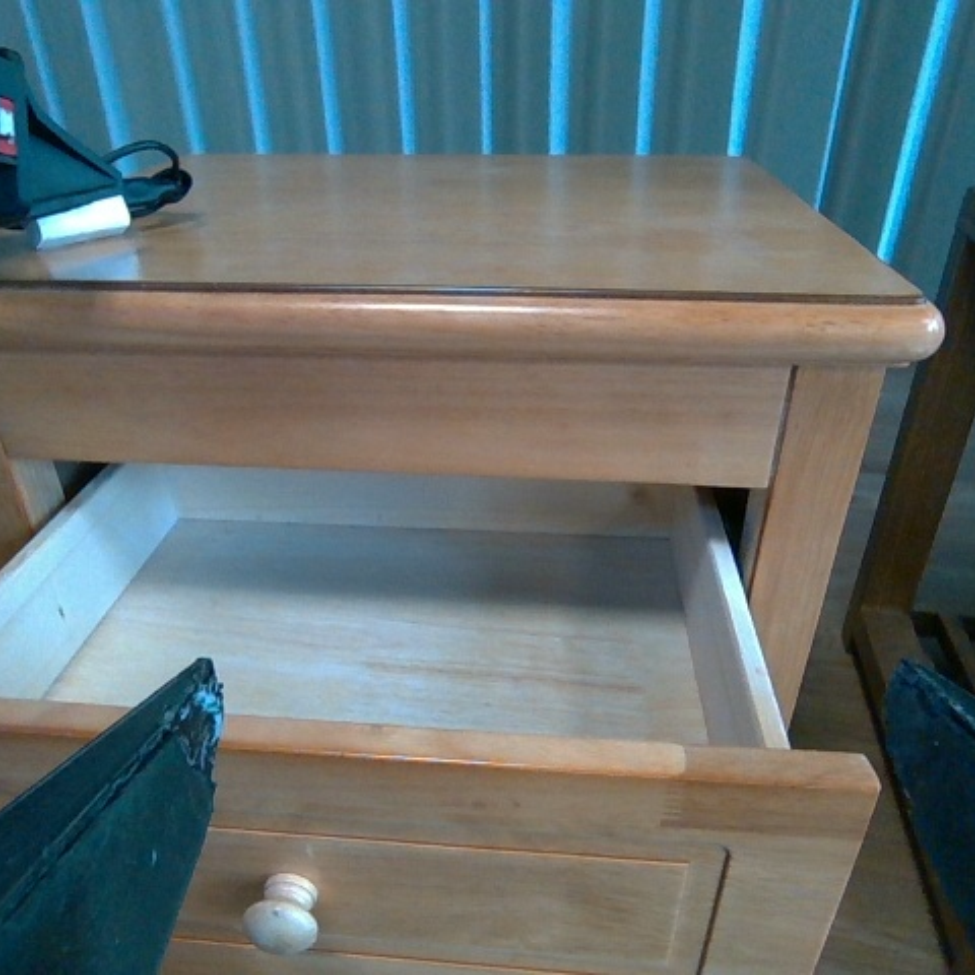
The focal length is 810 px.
Which side of the frame, right or left, is free of the round knob?

right

Would the round knob be on the right or left hand side of a person looking over the camera's shoulder?

left

